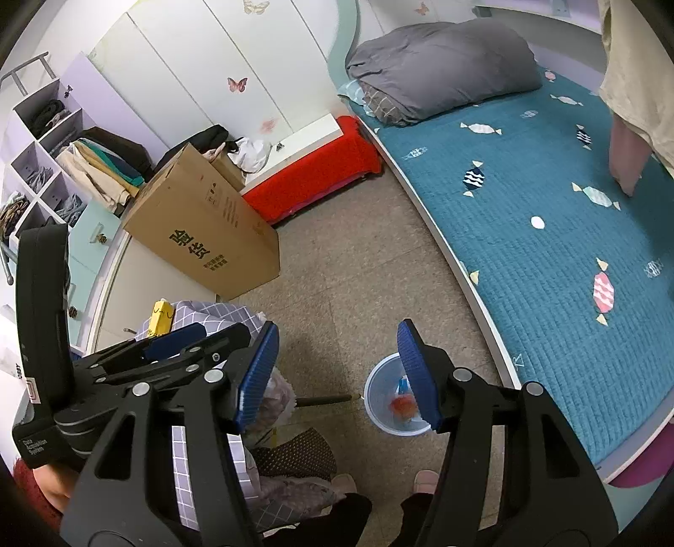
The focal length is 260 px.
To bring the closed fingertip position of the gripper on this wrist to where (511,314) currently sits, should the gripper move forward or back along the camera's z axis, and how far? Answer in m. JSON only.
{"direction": "forward", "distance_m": 0.323}

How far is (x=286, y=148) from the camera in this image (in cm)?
143.1

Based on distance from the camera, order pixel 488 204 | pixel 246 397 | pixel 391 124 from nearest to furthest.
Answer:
1. pixel 246 397
2. pixel 488 204
3. pixel 391 124

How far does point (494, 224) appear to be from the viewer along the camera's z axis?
1.900ft

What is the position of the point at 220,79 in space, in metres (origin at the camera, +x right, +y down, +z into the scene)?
(-0.698, -1.058, 1.137)

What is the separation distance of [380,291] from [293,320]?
0.452 metres

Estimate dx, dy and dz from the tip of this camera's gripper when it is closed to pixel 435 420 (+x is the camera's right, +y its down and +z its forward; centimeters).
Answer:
(2.8, 1.3, -6.6)

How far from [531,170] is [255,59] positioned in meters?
1.466

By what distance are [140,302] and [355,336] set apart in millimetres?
1015

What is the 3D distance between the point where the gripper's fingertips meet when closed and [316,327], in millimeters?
1077

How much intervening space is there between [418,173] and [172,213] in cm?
102.9

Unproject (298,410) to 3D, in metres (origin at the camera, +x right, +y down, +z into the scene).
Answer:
(-0.172, 0.648, 0.965)

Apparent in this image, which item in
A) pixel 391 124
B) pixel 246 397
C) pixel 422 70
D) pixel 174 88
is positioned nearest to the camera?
pixel 246 397

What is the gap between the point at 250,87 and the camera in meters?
1.234

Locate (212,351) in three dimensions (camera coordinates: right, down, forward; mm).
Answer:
(-71, 52, 127)

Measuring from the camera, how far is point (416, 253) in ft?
3.743

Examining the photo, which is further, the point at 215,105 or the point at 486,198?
the point at 215,105

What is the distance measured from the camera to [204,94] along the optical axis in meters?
1.178

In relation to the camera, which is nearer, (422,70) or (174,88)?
(422,70)

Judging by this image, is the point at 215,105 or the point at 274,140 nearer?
the point at 215,105

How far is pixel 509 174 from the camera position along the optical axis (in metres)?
0.631

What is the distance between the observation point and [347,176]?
4.813 feet

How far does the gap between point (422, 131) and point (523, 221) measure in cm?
57.3

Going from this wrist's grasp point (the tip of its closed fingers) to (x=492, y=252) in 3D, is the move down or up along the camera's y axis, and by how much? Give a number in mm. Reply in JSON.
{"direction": "up", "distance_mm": 53}

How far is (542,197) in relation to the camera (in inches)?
21.29

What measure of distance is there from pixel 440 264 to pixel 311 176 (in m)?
0.844

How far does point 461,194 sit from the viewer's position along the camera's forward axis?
67.7 centimetres
